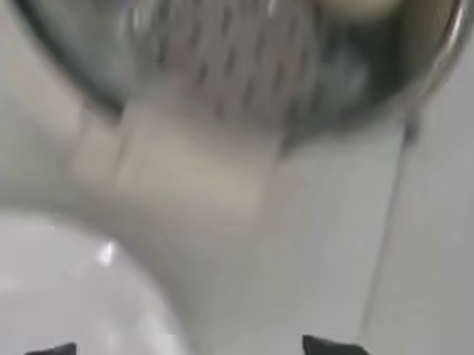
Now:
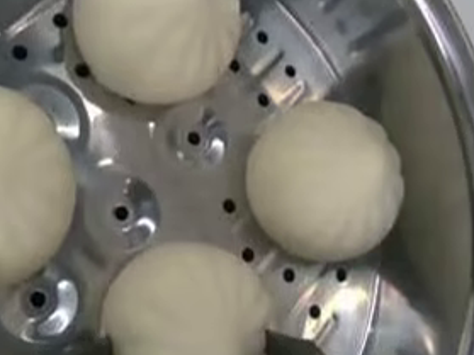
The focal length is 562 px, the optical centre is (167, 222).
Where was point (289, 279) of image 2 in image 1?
[316, 36]
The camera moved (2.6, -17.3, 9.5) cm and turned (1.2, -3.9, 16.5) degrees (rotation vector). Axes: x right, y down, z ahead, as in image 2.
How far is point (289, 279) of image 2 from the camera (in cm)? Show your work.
Same point in image 1: (316, 36)
Lens distortion: small
With the camera's turn undone = (316, 36) rotated by (-1.2, 3.9, -16.5) degrees = (297, 5)
Shift in y = 5 - 279 = -274 px
Pixels from centre = 5 - 222 = -217 px
Depth = (focal length * move down - pixels from centre * move ahead) / shift = (562 * (-17.3) - (-217) * 9.5) / (-274) = (-9722.6 - (-2061.5)) / (-274) = -7661.1 / (-274) = 28.0 cm
